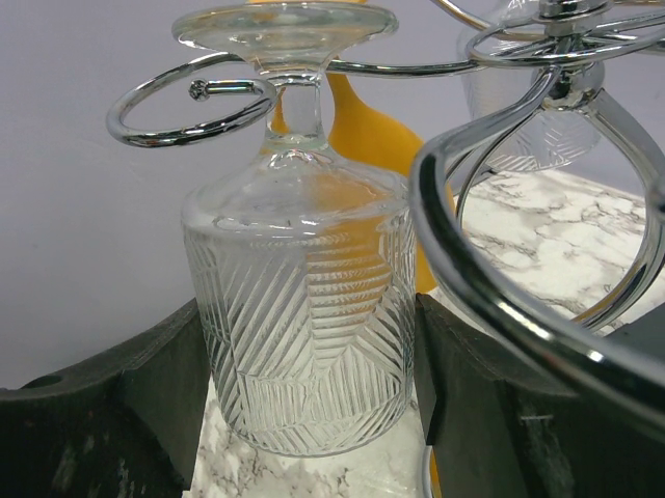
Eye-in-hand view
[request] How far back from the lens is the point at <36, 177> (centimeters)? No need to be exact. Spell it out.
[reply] forty centimetres
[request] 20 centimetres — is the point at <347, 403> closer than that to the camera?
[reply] yes
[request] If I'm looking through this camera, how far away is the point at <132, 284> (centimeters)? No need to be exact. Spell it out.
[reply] fifty centimetres
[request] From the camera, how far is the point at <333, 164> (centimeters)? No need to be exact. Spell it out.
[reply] eleven centimetres
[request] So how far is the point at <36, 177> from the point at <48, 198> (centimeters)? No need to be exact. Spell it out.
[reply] two centimetres
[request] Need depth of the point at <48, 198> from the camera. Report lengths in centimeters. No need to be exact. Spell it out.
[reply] forty-one centimetres
